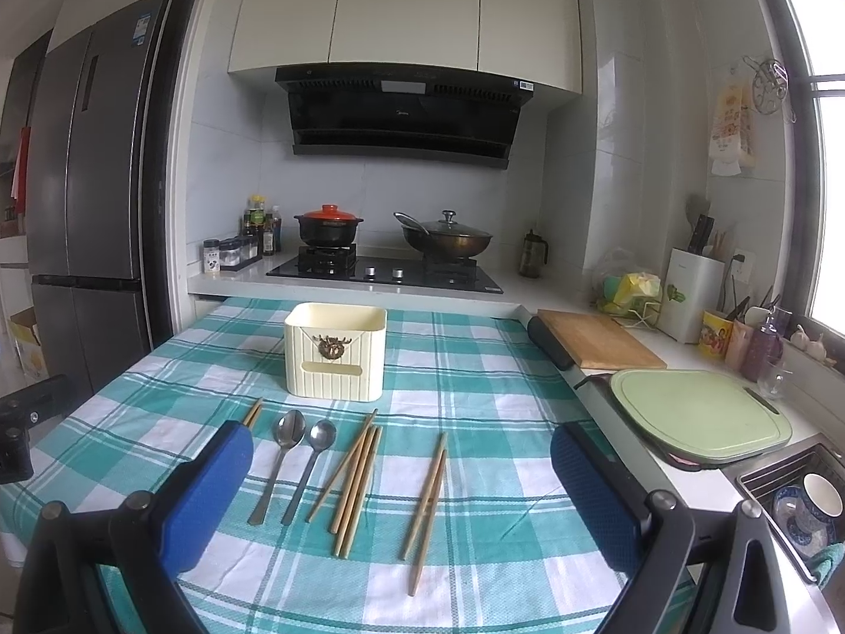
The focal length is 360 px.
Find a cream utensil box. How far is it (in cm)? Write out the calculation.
Position in the image: (335, 344)
Edges: (285, 348), (384, 355)
Apparent size = √((384 − 285)² + (355 − 348)²) = 99 px
Actual size ≈ 15.7 cm
Depth = focal length × actual size / apparent size = 360 × 15.7 / 99 = 57.1 cm
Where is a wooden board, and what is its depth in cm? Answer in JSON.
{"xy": [597, 342], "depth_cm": 69.4}
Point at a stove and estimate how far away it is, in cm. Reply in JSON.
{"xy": [316, 262], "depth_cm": 123.0}
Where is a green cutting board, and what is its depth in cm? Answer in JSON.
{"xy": [702, 413], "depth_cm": 42.5}
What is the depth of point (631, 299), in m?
0.869
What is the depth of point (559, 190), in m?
1.252
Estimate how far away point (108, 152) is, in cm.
83.1
